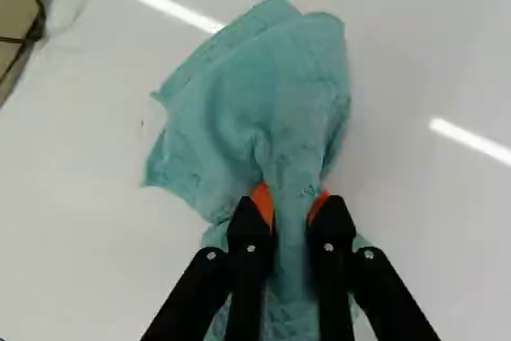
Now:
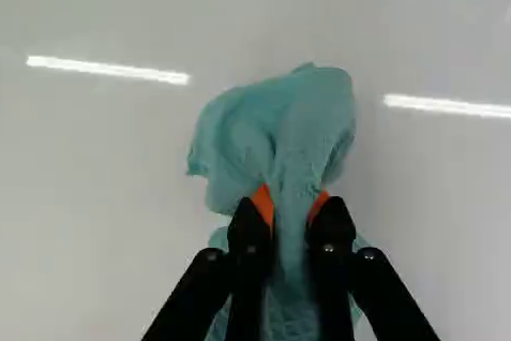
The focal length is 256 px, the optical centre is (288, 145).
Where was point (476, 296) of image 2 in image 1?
out of view
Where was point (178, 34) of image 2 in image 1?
[440, 38]
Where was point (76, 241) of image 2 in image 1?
hidden
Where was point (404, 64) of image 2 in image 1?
out of view
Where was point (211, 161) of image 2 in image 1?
moved
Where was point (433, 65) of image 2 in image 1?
out of view
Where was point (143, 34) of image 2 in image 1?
[393, 23]
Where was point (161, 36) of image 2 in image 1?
[417, 34]
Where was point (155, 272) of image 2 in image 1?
out of view
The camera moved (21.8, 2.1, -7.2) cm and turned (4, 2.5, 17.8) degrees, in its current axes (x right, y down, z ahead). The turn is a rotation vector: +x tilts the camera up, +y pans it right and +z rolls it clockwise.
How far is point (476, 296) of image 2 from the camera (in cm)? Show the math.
In image 1: out of view, so can't triangulate
Estimated depth ≈ 24.7 cm
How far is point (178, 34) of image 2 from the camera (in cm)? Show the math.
In image 1: (440, 38)
Lens distortion: small
With the camera's turn undone = (440, 38) rotated by (-4, -2.5, -17.8) degrees = (386, 23)
Disparity in x = 386 - 178 = 208 px
Pixels from centre = 386 - 288 = 98 px
Depth = (focal length · move right - pixels from centre · move ahead) / disparity = (256 · 21.8 - 98 · (-7.2)) / 208 = (5580.8 - (-705.6)) / 208 = 6286.4 / 208 = 30.2 cm
